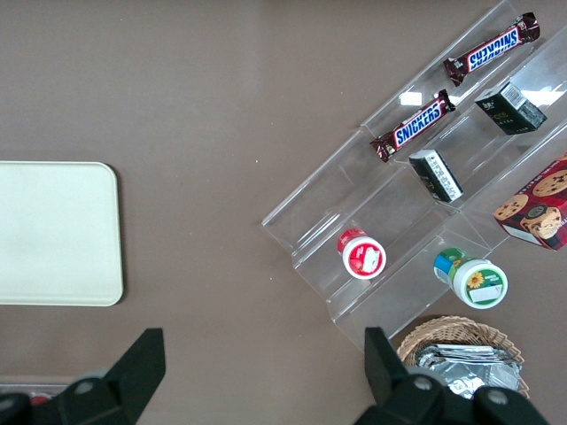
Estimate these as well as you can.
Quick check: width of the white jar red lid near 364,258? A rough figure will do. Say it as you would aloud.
Two inches
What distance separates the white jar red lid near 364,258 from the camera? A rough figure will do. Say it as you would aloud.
Sixteen inches
